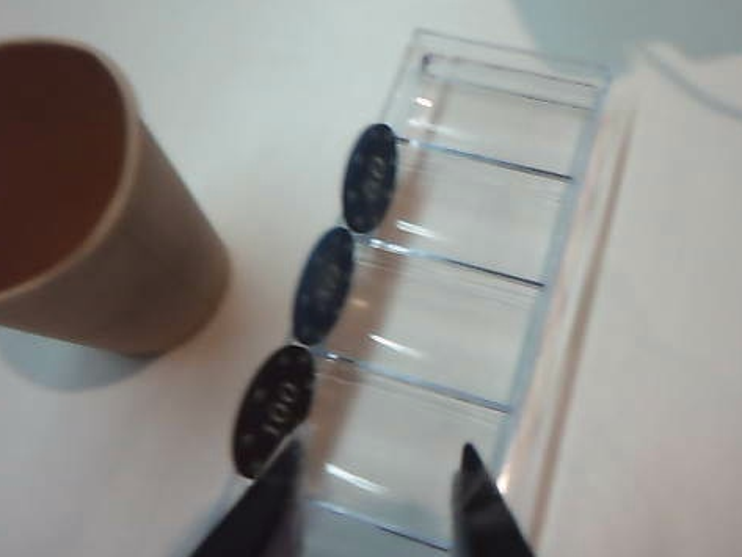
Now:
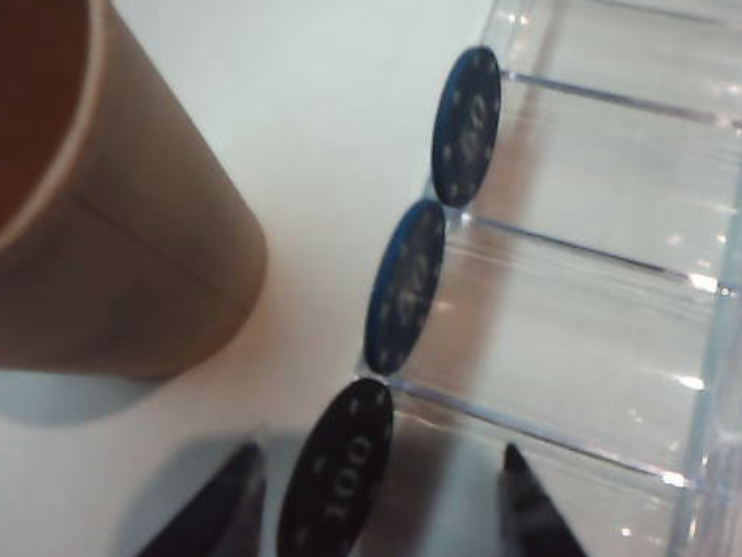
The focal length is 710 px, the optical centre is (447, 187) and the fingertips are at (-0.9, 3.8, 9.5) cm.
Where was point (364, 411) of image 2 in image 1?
[291, 366]
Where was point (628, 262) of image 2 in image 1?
[479, 270]
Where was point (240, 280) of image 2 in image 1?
[210, 282]
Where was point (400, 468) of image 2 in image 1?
[319, 410]
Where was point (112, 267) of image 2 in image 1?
[133, 272]
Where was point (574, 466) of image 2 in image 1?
[436, 404]
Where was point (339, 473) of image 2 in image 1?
[274, 405]
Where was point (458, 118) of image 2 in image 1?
[361, 172]
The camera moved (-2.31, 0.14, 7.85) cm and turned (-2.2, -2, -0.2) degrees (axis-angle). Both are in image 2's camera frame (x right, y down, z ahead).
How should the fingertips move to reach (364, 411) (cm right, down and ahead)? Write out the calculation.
Match in image 1: (291, 366)
Lens distortion: small
With the camera's turn undone = (291, 366) rotated by (2.2, 2, 0.2) degrees = (317, 336)
Parallax in y = 336 − 411 = -75 px
Pixels from centre = 336 − 187 = 149 px
Depth = (focal length × move down − pixels from centre × move ahead) ÷ parallax = (710 × 0.14 − 149 × 7.85) ÷ (-75) = (99.4 − 1169.65) ÷ (-75) = -1070.25 ÷ (-75) = 14.3 cm
Right of the camera = (x − centre x) × depth ÷ focal length = (364 − 447) × 14.3 ÷ 710 = -1.7 cm
Down from the camera = (y − centre y) × depth ÷ focal length = (411 − 187) × 14.3 ÷ 710 = 4.5 cm
From the fingertips = (right, down, depth) − fingertips = (-1.7, 4.5, 14.3) − (-0.9, 3.8, 9.5) = (-0.8, 0.7, 4.8) cm
Between the fingers? no
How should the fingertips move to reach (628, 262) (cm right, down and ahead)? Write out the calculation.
Match in image 1: (479, 270)
Lens distortion: small
With the camera's turn undone = (479, 270) rotated by (2.2, 2, 0.2) degrees = (503, 243)
Parallax in x = 503 − 628 = -125 px
Pixels from centre = 503 − 447 = 56 px
Depth = (focal length × move right − pixels from centre × move ahead) ÷ parallax = (710 × (-2.31) − 56 × 7.85) ÷ (-125) = (-1640.1 − 439.6) ÷ (-125) = -2079.7 ÷ (-125) = 16.6 cm
Right of the camera = (x − centre x) × depth ÷ focal length = (628 − 447) × 16.6 ÷ 710 = 4.2 cm
Down from the camera = (y − centre y) × depth ÷ focal length = (262 − 187) × 16.6 ÷ 710 = 1.8 cm
From the fingertips = (right, down, depth) − fingertips = (4.2, 1.8, 16.6) − (-0.9, 3.8, 9.5) = (5.1, -2.0, 7.1) cm
Between the fingers? no
